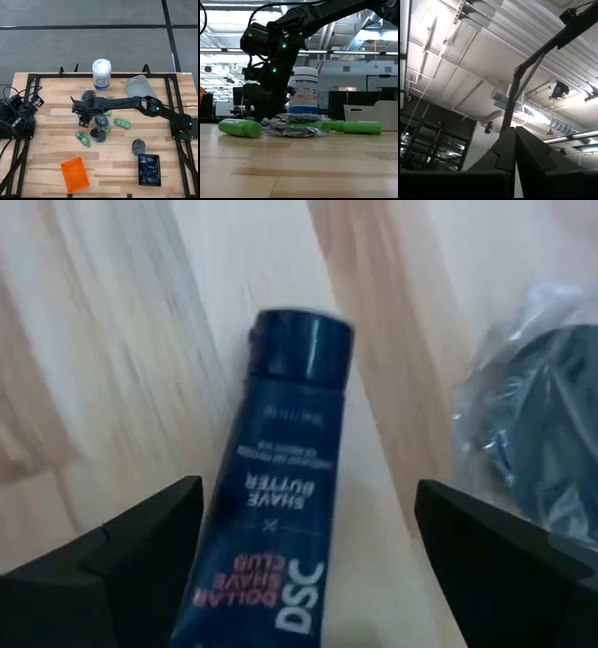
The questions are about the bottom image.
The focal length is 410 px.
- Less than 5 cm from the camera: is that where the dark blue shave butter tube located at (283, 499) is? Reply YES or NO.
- NO.
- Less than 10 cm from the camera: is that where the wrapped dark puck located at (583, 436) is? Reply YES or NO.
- NO.
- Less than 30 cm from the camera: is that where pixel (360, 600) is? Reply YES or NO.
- YES.
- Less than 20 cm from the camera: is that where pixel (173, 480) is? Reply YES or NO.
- YES.
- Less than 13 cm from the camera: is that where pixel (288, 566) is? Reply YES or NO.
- YES.
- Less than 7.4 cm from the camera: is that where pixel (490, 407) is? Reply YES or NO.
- NO.
